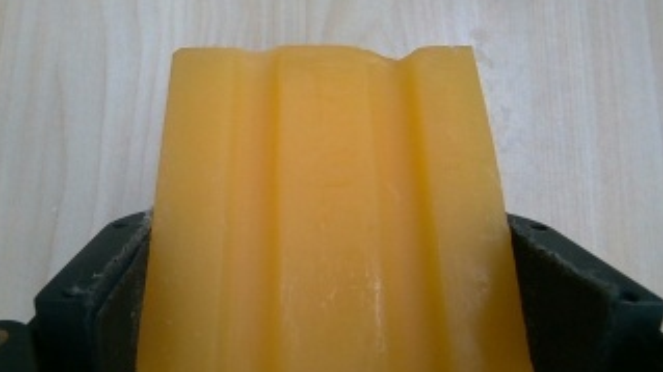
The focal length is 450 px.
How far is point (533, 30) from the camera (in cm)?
20.8
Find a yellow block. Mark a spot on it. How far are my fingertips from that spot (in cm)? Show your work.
Where the fingertips would meet: at (321, 240), depth ~ 11.4 cm
Yellow block: at (333, 346), depth ~ 7.8 cm
Ahead = object depth - fingertip depth = 7.8 - 11.4 = -3.6 cm
Right of the fingertips ~ -0.1 cm
Down from the fingertips ~ 1.6 cm
Distance = sqrt(ahead**2 + right**2 + down**2) = sqrt((-3.6)**2 + (-0.1)**2 + 1.6**2) = 3.9 cm
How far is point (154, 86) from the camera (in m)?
0.20
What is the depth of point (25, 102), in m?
0.20
